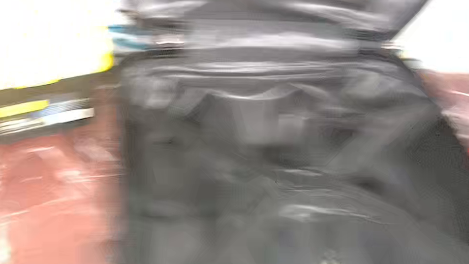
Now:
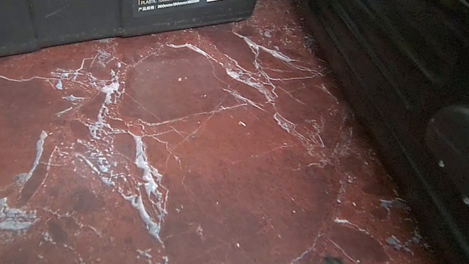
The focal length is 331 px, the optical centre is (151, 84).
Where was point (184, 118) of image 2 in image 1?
[29, 205]
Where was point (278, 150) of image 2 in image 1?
[77, 226]
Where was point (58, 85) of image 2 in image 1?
out of view
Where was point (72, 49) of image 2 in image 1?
out of view
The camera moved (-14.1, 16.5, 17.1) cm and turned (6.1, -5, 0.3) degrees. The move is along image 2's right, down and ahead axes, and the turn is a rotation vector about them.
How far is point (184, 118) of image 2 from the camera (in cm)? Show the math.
Same point in image 1: (29, 205)
Lens distortion: small, but non-square pixels can throw off triangulation
Depth by eye ≈ 24.0 cm
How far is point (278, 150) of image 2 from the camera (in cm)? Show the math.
Same point in image 1: (77, 226)
Lens distortion: small, but non-square pixels can throw off triangulation
Depth by eye ≈ 22.3 cm
